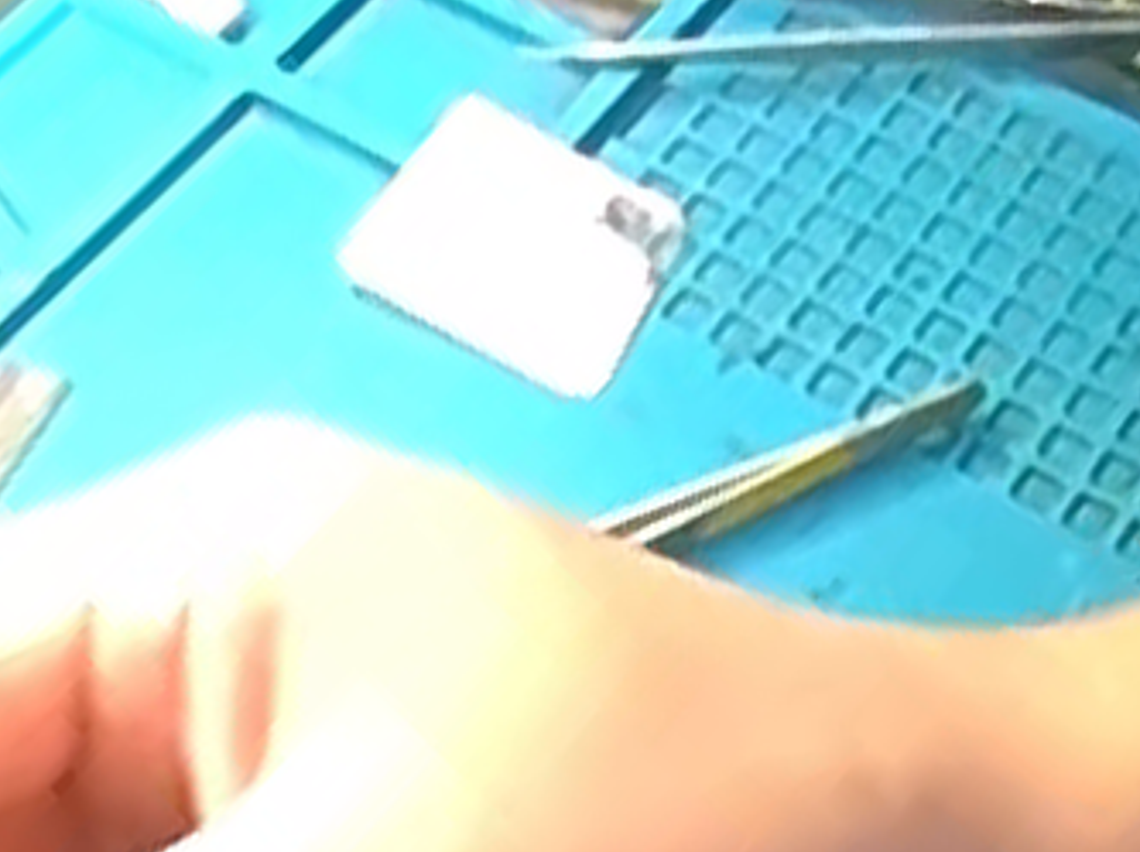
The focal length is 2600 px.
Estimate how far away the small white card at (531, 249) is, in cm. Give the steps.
Edge pixels: (388, 180), (646, 316)
Real size ≈ 4.1 cm
Size in pixels = √((646 - 388)² + (316 - 180)²) = 292 px
Depth = focal length × real size / size in pixels = 2600 × 4.1 / 292 = 36.5 cm
